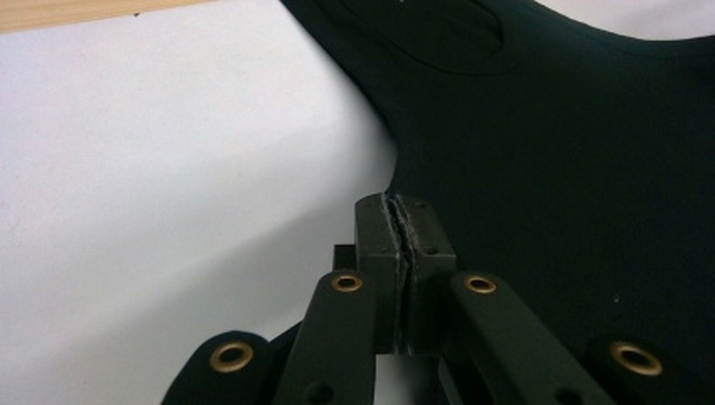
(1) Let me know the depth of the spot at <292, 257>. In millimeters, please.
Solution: Estimated at 157 millimeters.
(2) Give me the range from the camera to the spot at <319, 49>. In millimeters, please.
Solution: It's 230 millimeters away.
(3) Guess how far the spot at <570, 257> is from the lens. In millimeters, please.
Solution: Roughly 184 millimeters from the viewpoint.
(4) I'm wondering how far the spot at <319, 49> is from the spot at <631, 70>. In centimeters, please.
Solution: roughly 25 centimeters
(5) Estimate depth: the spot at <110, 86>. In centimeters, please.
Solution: Somewhere near 18 centimeters.
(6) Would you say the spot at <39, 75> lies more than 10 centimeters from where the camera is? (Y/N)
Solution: Y
